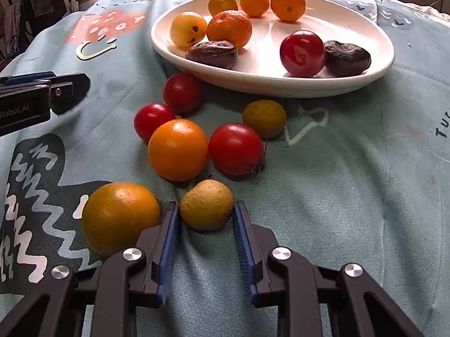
A cursor meant for the small yellow-brown fruit at <206, 205> was placed on the large orange at <120, 217> by mistake. Which direction, as seen in this photo, corrects it: left or right?
(1) left
(2) right
(2)
To start with the rightmost of the two items in the image, which should the arm pick up, the large orange at <120, 217> or the small yellow-brown fruit at <206, 205>?
(1) the large orange
(2) the small yellow-brown fruit
(2)
